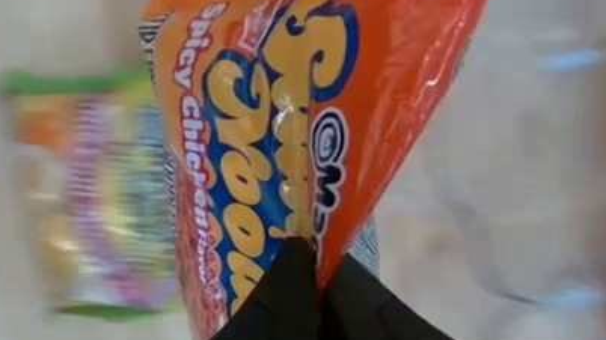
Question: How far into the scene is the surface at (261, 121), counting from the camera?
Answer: 104 mm

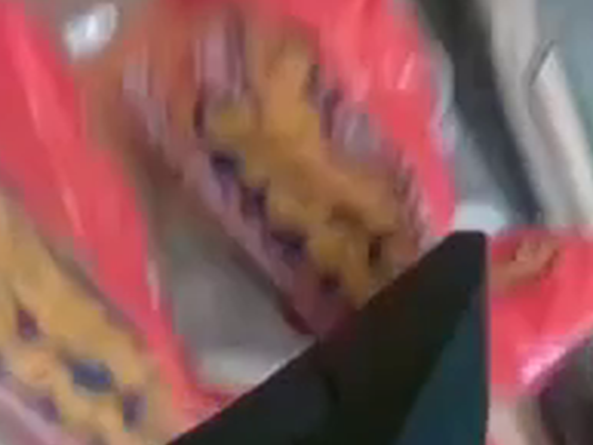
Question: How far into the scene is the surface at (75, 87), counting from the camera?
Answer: 166 mm

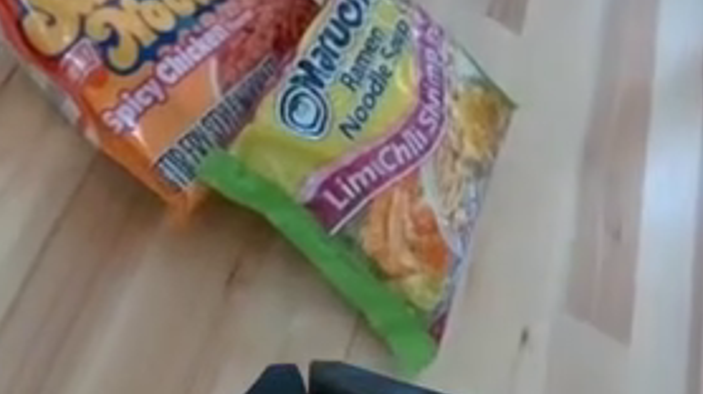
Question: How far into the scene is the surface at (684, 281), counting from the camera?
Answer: 443 mm

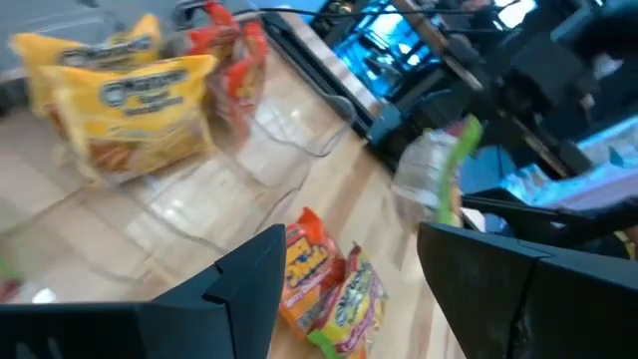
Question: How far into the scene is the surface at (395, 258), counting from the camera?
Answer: 574 mm

